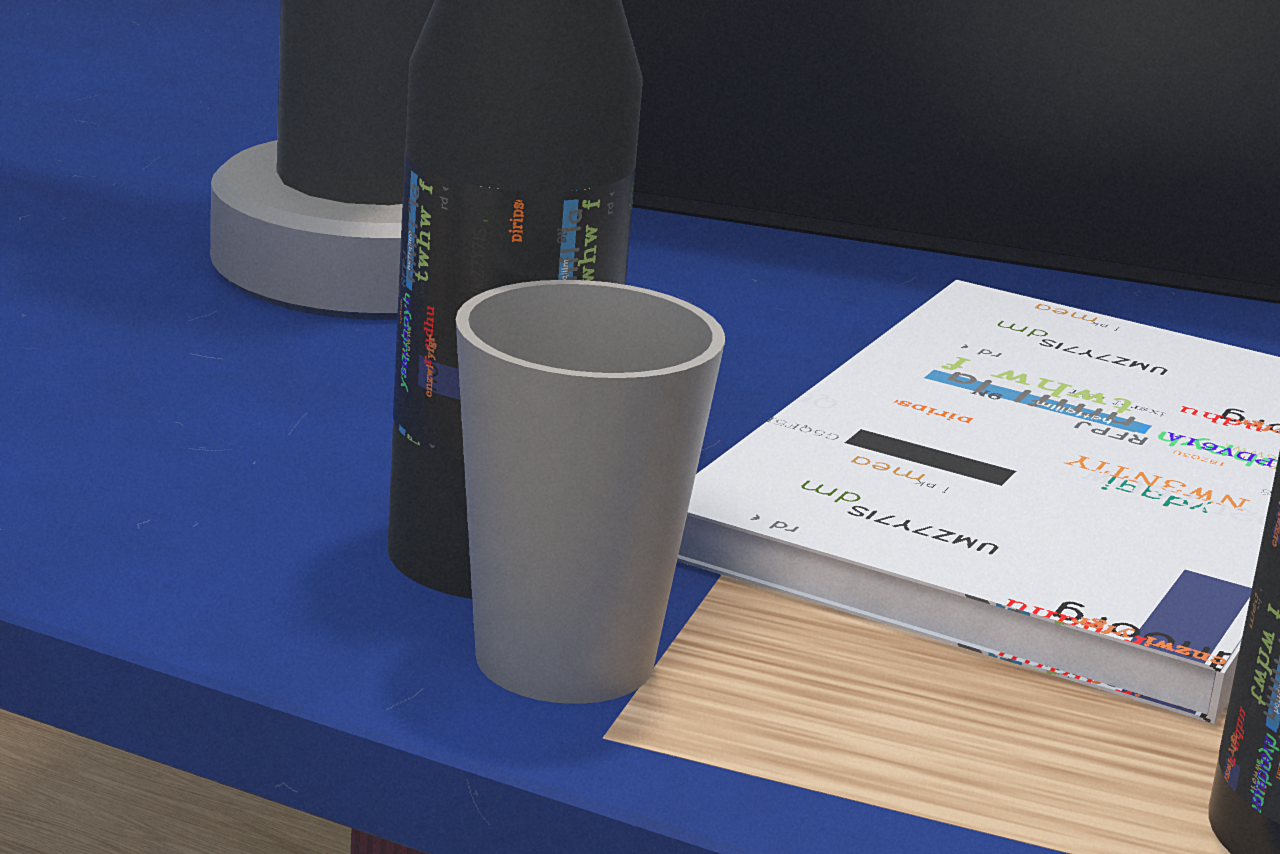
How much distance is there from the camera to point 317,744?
0.592 m

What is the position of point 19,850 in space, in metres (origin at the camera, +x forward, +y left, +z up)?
(2.046, 0.521, -0.356)

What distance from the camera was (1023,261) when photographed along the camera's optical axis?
94.3 cm

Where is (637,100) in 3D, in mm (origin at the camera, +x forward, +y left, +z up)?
(620, 1, 83)

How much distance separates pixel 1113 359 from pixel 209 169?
37.6 centimetres

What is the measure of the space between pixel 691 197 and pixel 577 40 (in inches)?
14.35

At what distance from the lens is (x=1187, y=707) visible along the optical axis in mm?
626

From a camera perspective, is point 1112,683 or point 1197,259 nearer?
point 1112,683

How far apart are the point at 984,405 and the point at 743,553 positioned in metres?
0.129

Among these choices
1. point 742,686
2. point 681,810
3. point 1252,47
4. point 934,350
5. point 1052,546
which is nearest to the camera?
point 681,810

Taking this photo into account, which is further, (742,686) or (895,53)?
(895,53)

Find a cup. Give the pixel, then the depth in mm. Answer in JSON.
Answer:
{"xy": [578, 476], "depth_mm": 572}

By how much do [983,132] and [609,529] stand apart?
38.6cm

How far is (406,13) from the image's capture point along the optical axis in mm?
816

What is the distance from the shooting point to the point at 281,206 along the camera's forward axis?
0.830 metres

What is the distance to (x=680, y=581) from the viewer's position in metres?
0.671

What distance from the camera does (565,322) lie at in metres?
0.618

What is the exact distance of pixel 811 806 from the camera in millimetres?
570
